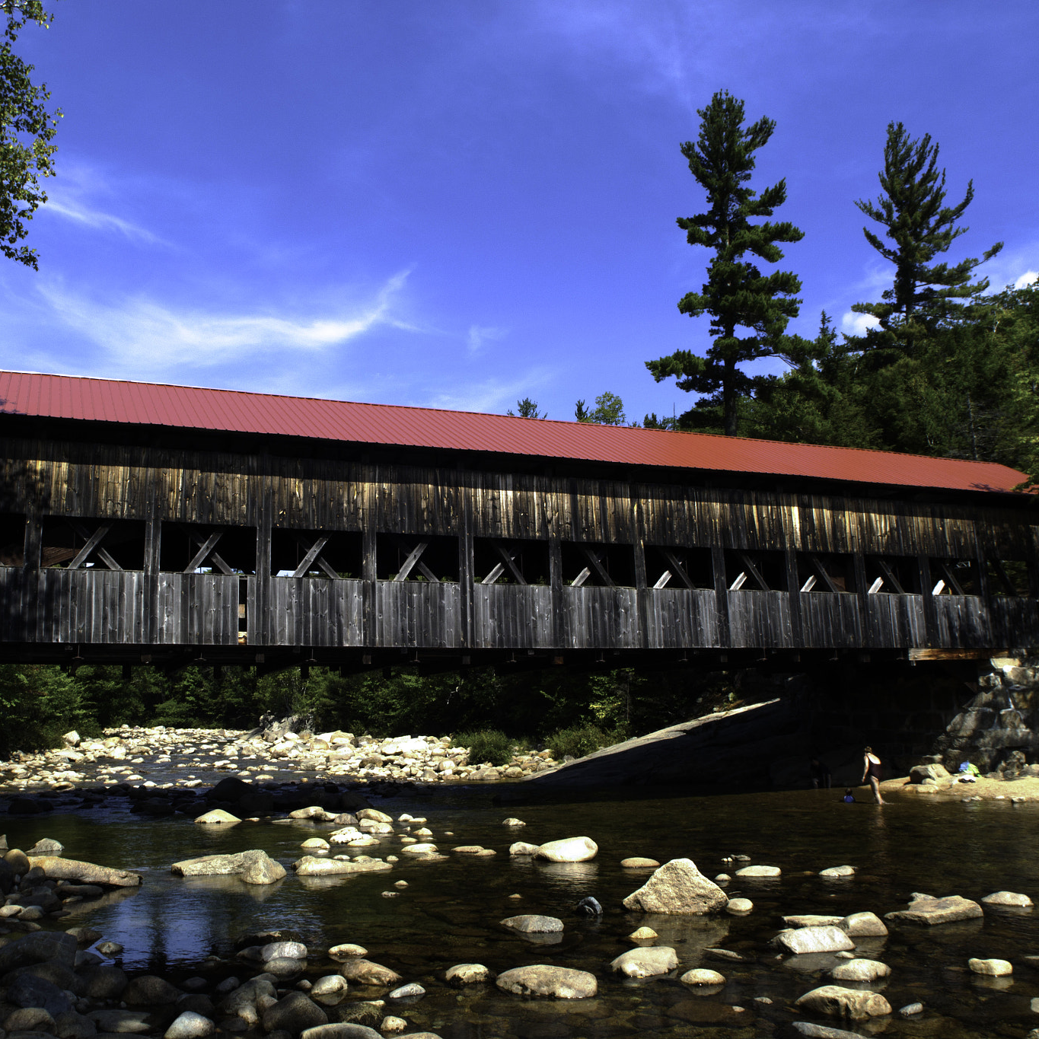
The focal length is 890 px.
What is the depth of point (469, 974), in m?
6.938
